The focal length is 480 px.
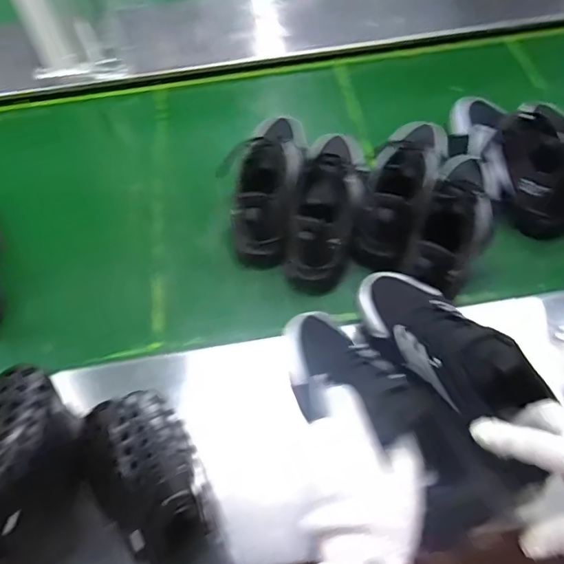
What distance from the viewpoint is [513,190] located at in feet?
2.202

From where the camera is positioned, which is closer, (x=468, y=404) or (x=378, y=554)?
(x=378, y=554)

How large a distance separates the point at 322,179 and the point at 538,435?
1.305 ft

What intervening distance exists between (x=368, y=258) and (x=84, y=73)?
65.3 centimetres

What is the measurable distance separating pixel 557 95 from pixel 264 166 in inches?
36.33

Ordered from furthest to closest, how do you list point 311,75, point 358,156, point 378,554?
point 311,75, point 358,156, point 378,554

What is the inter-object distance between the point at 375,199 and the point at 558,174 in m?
0.248

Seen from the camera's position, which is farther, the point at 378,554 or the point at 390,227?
the point at 390,227

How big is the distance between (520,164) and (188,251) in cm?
47.4

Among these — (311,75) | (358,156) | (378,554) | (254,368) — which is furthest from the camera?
(311,75)

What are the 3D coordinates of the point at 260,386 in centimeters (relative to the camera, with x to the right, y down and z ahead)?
(-2.5, 11.9, 55.0)

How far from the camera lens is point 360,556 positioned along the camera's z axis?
1.139 ft

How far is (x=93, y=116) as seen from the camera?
3.091 ft

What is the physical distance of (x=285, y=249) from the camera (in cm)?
63.8

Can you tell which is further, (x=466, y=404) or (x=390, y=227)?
(x=390, y=227)

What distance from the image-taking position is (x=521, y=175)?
0.659 meters

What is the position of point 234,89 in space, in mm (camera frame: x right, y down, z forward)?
(-91, -365, 917)

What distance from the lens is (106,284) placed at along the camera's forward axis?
2.193 feet

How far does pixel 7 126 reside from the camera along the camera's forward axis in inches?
35.60

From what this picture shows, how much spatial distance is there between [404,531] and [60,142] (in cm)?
88.2

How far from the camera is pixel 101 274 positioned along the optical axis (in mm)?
678

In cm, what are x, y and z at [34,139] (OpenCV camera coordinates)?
(-46.6, -26.7, 91.1)

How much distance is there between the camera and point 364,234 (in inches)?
24.85
